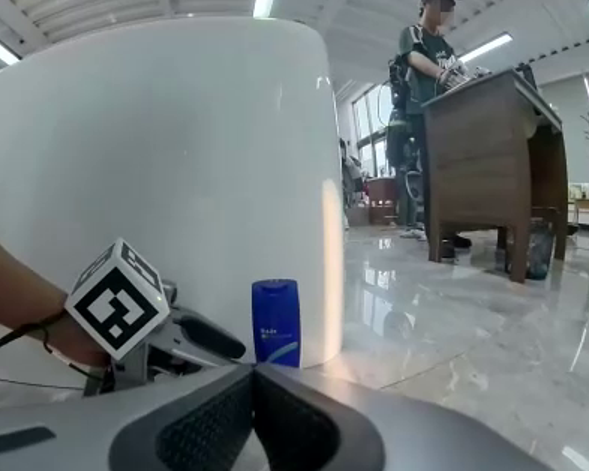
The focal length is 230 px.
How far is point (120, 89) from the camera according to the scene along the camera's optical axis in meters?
0.226

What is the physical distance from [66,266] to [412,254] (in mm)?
1404

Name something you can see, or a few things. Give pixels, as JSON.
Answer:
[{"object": "wooden desk", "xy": [489, 146]}]

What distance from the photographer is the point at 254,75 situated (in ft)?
0.928

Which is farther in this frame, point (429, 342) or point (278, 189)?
point (429, 342)

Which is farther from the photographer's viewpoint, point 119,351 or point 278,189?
point 278,189

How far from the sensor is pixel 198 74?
258mm

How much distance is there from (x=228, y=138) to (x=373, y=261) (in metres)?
0.991

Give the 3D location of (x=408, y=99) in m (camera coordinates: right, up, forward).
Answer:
(0.749, 0.861, 1.300)

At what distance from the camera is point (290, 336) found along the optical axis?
0.233 m

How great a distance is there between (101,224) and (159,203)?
0.294 feet

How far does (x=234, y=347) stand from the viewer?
0.863ft

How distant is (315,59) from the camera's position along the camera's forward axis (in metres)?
0.313

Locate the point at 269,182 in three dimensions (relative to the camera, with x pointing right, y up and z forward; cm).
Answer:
(-3.3, 7.3, 30.4)

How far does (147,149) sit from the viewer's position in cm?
24.8

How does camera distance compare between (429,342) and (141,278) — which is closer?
(141,278)

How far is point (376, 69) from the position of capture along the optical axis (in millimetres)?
3668

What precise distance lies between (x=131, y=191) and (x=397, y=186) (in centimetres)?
381.3
